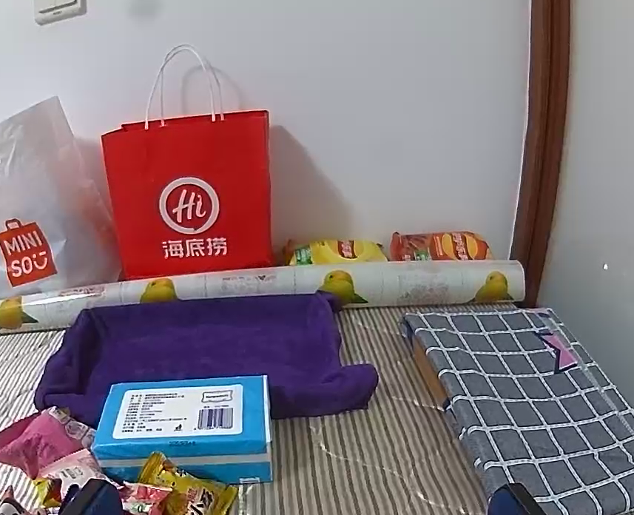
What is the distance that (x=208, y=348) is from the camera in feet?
1.814

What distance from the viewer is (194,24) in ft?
2.076

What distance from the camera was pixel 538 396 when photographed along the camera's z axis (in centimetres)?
43.9

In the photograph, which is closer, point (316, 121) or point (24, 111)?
point (24, 111)

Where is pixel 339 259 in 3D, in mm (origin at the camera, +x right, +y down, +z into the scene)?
(34, 3, 709)

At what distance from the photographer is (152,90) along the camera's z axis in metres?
0.661

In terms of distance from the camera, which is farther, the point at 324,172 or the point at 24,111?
the point at 324,172

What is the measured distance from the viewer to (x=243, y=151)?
598 millimetres

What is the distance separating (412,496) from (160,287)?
42.6 cm

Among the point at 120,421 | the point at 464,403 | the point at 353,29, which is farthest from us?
the point at 353,29

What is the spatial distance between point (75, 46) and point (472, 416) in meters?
0.763

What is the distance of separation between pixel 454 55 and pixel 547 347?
0.493 metres

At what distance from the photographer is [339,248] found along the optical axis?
2.394 ft

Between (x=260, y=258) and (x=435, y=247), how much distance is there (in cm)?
29.4

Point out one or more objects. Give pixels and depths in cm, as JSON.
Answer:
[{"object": "blue box", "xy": [186, 431], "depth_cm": 34.4}]

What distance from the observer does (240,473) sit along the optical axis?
354 millimetres

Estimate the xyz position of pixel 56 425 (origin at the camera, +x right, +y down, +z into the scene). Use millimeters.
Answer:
(-242, 143, 349)

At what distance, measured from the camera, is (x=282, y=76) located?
2.247 feet
